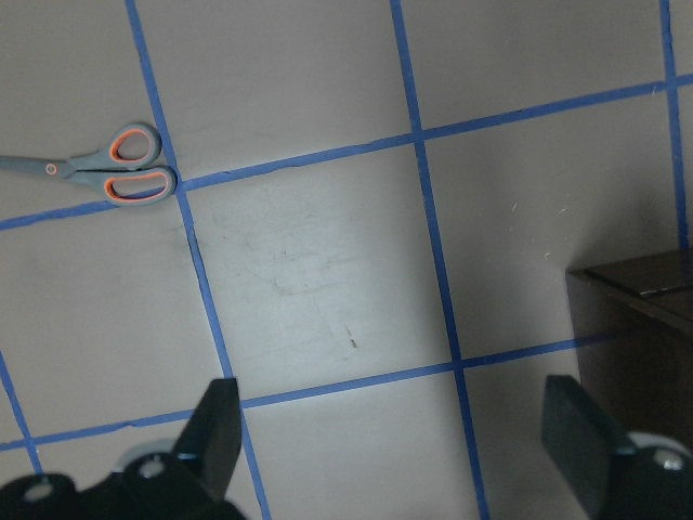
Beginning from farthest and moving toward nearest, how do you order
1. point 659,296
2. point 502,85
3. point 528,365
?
point 528,365, point 502,85, point 659,296

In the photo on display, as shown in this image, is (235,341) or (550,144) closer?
(550,144)

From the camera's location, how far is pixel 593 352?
0.476 metres

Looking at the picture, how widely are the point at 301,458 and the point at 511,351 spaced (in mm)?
247

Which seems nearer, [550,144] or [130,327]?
[550,144]

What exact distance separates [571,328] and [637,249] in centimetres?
10.1

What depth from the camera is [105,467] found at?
54.0 centimetres

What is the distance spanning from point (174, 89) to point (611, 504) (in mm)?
499

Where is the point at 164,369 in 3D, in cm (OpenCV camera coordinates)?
(-19.6, 11.6, 52.4)

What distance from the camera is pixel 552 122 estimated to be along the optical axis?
482 mm

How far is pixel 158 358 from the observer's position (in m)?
0.522

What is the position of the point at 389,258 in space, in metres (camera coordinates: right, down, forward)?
(0.038, 0.000, 0.502)

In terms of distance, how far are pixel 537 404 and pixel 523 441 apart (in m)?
0.042

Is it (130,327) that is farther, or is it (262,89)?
(130,327)

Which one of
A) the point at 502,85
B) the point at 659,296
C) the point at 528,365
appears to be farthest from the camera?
the point at 528,365

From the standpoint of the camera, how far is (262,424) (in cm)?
52.8

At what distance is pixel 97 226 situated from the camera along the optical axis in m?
0.508

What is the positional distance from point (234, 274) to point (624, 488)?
0.447 meters

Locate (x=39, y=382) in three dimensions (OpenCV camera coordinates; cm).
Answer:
(-33.1, 13.2, 53.0)

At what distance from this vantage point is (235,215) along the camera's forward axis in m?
0.502

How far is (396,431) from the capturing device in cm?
52.4

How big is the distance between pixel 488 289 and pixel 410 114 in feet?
0.622

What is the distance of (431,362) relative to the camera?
0.514m
